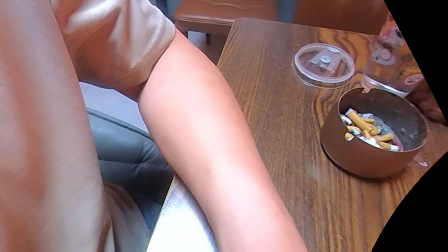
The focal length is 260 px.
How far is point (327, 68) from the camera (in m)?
0.355
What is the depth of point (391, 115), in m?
0.248
